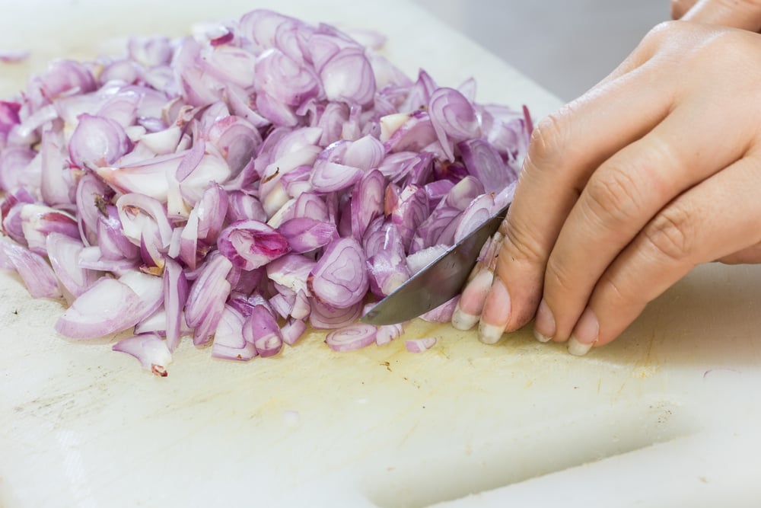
distance from camera to the sliced onion @ (101, 311)?
=> 317 millimeters
distance from camera to the knife @ (434, 279)?
=> 310 millimeters
I'd like to know the width of the sliced onion @ (101, 311).
=> 16 millimeters
need distance the knife @ (434, 279) to the sliced onion @ (101, 311)
=> 102 millimeters
